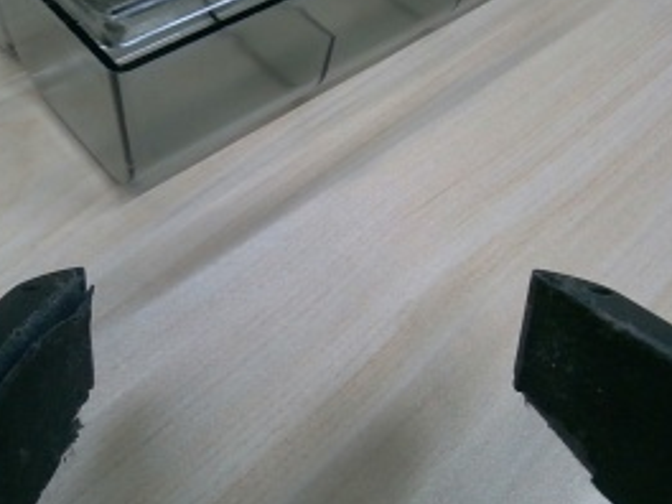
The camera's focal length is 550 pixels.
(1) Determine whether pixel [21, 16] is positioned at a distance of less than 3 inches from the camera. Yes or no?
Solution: No.
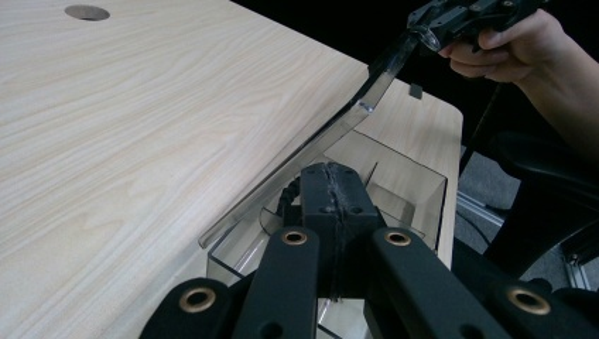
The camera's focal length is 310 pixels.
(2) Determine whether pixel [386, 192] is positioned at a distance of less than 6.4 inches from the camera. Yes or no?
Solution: No.
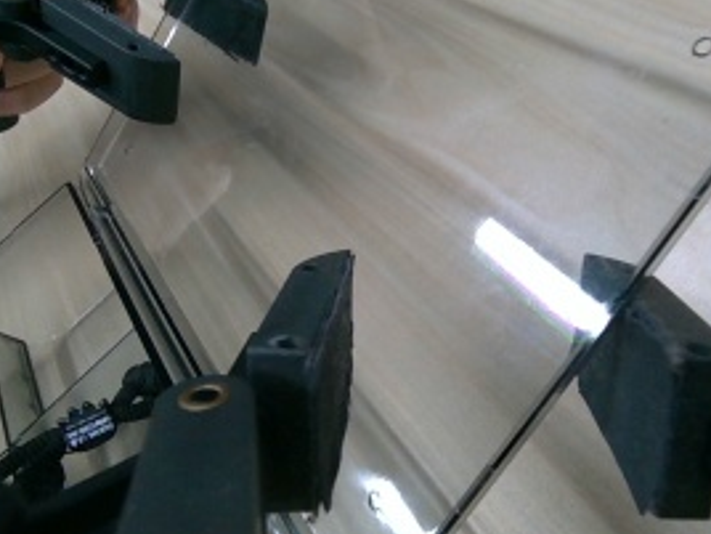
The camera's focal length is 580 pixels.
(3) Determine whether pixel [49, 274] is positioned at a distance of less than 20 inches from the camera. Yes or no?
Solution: Yes.
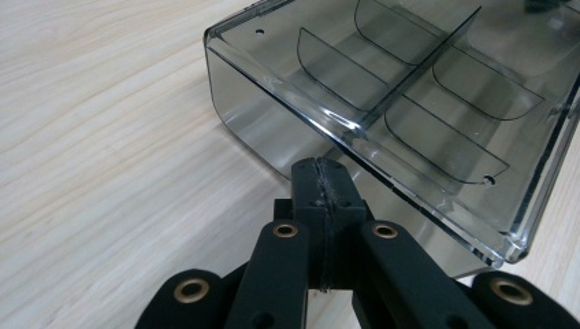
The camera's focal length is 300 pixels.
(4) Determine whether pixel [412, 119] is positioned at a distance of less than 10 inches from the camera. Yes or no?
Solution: Yes.
